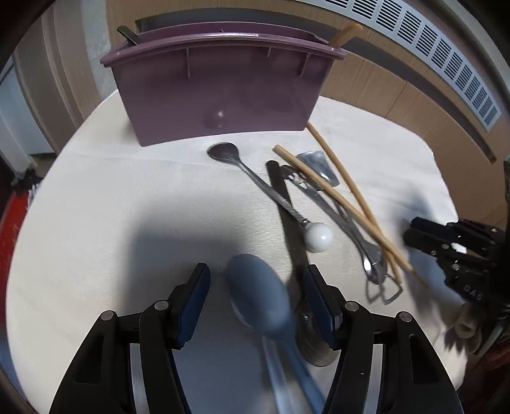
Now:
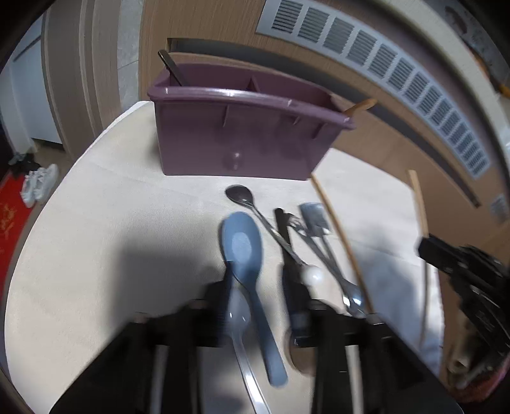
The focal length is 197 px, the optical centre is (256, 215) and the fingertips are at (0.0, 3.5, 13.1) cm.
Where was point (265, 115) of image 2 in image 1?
[234, 53]
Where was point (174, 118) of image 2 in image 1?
[134, 80]
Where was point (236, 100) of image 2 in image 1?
[194, 39]
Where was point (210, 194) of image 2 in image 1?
[190, 156]
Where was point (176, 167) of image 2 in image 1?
[151, 134]
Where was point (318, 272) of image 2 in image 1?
[327, 232]
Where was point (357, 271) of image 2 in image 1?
[375, 228]
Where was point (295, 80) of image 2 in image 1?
[270, 25]
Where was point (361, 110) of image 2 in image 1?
[346, 39]
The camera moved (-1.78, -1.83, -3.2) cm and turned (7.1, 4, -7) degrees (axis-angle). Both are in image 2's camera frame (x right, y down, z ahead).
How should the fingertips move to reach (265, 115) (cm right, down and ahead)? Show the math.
Same point in image 1: (234, 53)
Lens distortion: too large to triangulate
Estimated depth ~ 15.0 cm
Right of the camera ~ 0.8 cm
Down from the camera ~ -8.4 cm
Offset = (right, down, depth) - fingertips = (0.8, -8.4, 15.0) - (0.0, 3.5, 13.1) = (0.8, -11.9, 1.9) cm
Between the fingers? no
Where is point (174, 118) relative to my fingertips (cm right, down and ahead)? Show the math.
Same point in image 1: (134, 80)
Lens distortion: too large to triangulate
Estimated depth ~ 13.7 cm
Right of the camera ~ -6.7 cm
Down from the camera ~ -8.0 cm
Offset = (right, down, depth) - fingertips = (-6.7, -8.0, 13.7) - (0.0, 3.5, 13.1) = (-6.7, -11.5, 0.6) cm
Between the fingers? no
